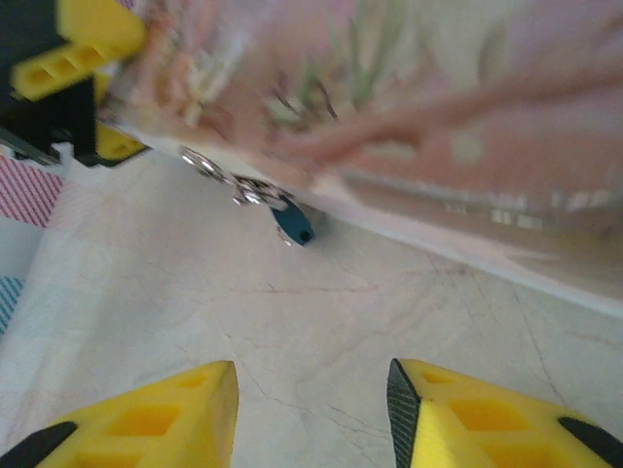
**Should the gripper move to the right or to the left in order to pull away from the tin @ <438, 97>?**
left

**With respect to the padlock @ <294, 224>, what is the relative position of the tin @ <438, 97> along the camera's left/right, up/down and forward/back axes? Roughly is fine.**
right 26 mm, up 16 mm, back 113 mm

